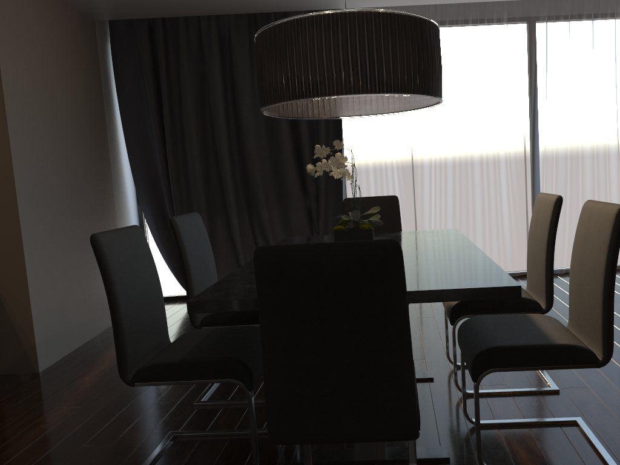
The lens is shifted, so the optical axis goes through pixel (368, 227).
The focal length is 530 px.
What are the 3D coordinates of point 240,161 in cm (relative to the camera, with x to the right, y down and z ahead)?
(-117, -60, 487)

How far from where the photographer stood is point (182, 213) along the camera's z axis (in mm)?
4777

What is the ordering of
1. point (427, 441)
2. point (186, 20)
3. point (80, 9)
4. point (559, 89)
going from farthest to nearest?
point (559, 89)
point (186, 20)
point (80, 9)
point (427, 441)

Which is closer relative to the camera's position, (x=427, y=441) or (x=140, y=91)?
(x=427, y=441)

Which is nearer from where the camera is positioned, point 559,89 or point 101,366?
point 101,366

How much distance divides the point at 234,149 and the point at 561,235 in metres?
3.24

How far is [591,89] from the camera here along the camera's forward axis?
199 inches

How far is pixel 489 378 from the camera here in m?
2.84

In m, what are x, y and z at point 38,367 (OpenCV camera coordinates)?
(-2.07, 0.88, 3.33)

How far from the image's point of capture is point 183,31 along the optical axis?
464 cm

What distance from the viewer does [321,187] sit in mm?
4870

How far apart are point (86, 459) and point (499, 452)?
1.71 meters

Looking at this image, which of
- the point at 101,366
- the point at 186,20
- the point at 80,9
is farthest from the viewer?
the point at 186,20

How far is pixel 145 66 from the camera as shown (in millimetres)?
4663

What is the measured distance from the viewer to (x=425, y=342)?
11.4ft

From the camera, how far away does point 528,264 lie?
2878 mm

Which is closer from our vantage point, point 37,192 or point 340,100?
point 340,100

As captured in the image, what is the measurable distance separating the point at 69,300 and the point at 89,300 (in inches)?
11.5

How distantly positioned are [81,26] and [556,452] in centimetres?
438

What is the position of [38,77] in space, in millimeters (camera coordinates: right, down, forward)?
(-2187, -990, 3531)

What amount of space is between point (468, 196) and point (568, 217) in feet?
3.36

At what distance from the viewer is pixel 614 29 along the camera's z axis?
502 cm

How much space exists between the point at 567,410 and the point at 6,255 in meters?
3.30
